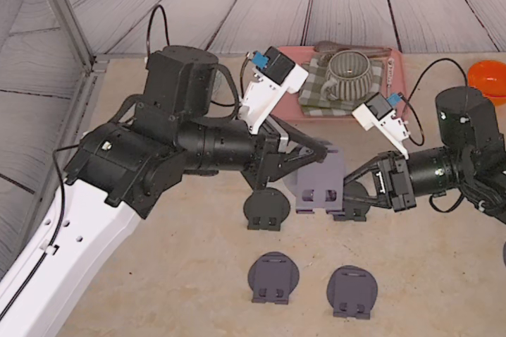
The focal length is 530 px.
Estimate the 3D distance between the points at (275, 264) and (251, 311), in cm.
8.4
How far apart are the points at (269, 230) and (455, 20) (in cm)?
63.2
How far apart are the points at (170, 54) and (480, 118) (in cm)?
35.3
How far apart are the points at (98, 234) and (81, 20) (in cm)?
87.1
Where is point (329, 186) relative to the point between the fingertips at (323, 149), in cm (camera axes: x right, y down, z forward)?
0.8, 4.5, 0.3
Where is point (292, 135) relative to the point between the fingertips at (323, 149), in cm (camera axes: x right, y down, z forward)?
-3.6, -2.0, -4.4
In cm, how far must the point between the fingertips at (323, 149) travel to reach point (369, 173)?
7.9
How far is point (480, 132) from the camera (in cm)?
62.2
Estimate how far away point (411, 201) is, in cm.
64.0
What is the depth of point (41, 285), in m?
0.418
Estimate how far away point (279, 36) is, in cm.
122.9
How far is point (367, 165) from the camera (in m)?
0.692
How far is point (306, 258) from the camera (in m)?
0.923
